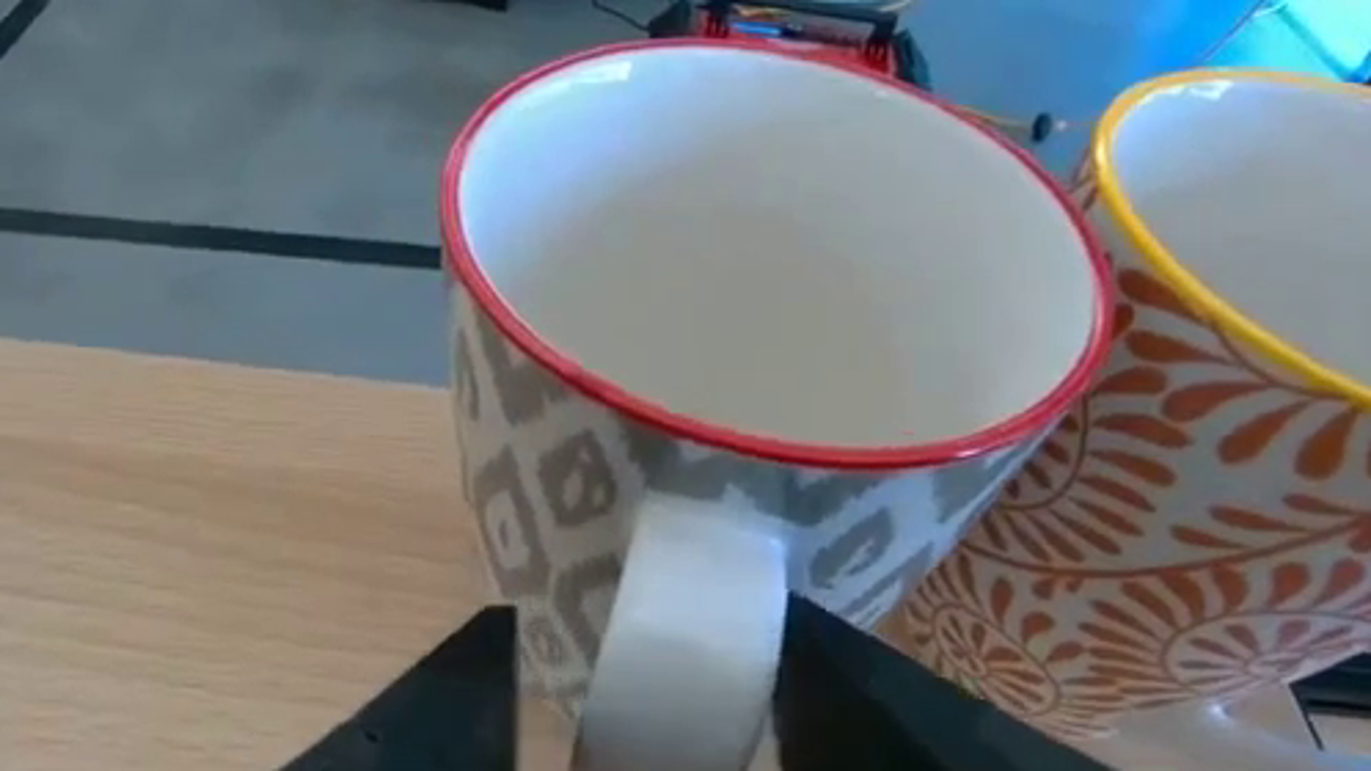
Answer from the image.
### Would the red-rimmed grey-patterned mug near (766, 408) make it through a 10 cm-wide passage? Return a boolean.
True

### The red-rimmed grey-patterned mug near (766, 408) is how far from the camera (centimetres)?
14.4

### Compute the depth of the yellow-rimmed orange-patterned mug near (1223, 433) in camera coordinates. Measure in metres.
0.110

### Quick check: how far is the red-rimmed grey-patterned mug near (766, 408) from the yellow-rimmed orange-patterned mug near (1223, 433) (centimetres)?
6.0

